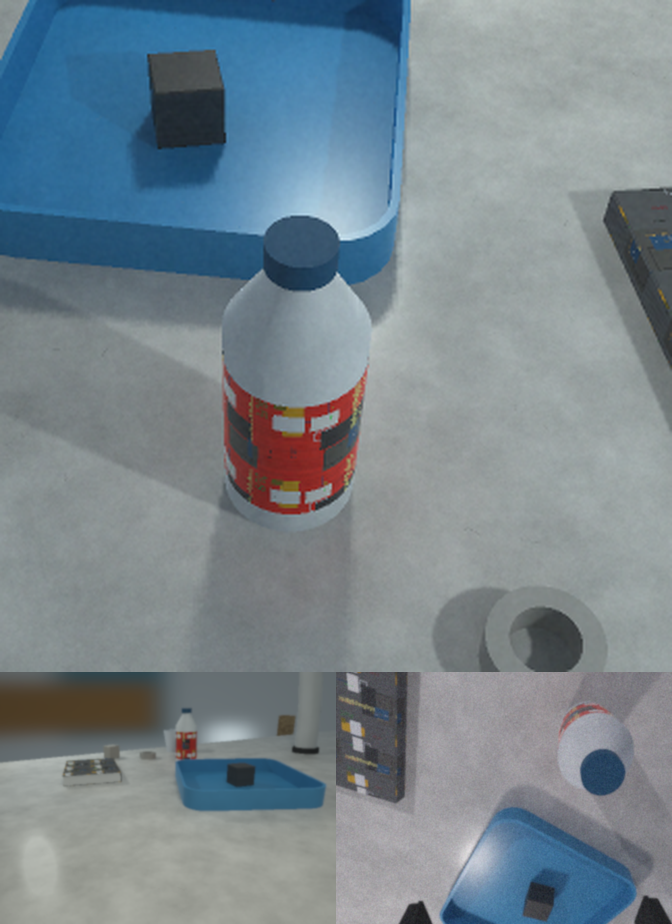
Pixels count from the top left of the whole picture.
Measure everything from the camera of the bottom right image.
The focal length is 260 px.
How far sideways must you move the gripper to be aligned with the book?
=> Left: 8.0 inches
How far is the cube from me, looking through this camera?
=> ~16.3 inches
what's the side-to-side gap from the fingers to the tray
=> Left: 1.4 inches
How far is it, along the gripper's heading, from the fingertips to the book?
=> ~10.5 inches
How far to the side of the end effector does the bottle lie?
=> Right: 1.8 inches
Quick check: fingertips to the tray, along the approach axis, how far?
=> ~9.8 inches
